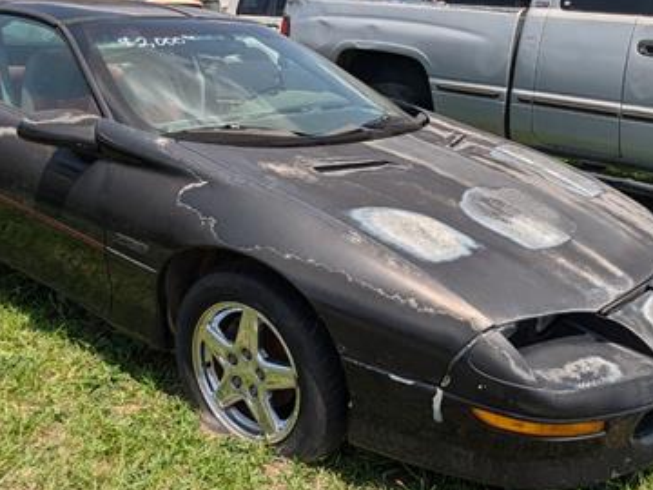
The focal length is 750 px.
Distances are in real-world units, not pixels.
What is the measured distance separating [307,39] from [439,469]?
13.6 feet

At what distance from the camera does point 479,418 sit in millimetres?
2043

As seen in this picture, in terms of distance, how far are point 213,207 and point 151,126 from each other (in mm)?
554

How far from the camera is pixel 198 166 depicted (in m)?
2.58

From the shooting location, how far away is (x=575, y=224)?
2.62m

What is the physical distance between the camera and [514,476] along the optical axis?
6.94 ft

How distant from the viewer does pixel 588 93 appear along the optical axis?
14.6 feet

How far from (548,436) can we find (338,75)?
2198 millimetres

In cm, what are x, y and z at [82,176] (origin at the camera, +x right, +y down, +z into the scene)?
(-91, -26, 283)

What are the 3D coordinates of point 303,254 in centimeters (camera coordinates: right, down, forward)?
(-7, 3, 225)

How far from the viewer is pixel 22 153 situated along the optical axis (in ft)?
10.0

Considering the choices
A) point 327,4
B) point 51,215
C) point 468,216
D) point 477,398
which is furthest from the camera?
point 327,4

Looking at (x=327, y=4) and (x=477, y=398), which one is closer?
(x=477, y=398)

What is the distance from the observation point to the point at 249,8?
43.8 ft

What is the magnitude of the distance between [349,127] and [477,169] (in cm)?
58

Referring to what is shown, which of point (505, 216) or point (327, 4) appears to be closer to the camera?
point (505, 216)

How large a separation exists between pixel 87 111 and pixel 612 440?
219cm

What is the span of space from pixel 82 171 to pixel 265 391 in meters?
1.10

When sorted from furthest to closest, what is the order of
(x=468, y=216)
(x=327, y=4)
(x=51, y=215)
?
(x=327, y=4)
(x=51, y=215)
(x=468, y=216)

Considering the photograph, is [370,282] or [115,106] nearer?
[370,282]

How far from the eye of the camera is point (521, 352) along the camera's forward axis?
82.5 inches

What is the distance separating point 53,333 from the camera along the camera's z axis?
3313 millimetres

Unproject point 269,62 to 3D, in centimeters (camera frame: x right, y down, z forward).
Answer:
(-26, -85, 347)
